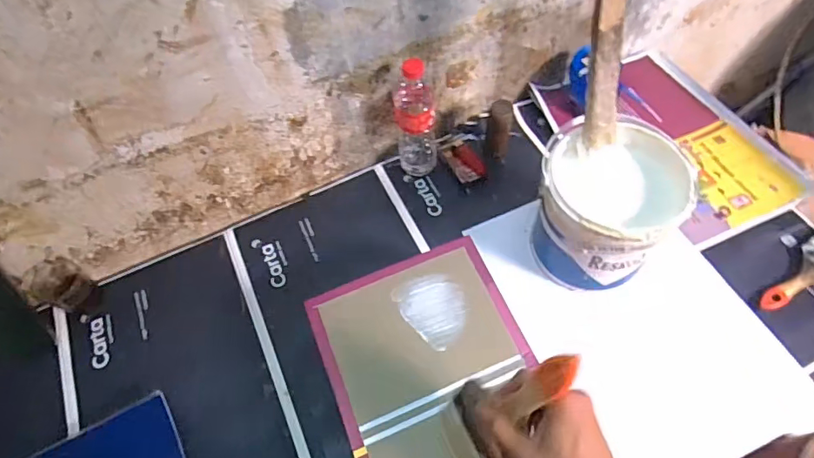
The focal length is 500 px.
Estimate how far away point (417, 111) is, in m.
0.781
